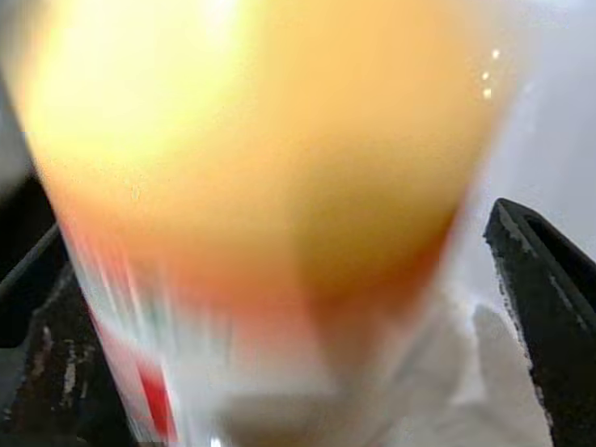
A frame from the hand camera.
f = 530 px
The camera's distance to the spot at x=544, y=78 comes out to 0.20 m.
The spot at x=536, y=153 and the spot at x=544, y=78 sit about 0.03 m from each other.
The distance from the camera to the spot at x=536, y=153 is 0.21 m.
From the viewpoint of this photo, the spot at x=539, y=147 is 0.21 m away.
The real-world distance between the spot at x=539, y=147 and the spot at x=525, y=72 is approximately 0.03 m.
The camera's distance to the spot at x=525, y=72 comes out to 0.20 m.
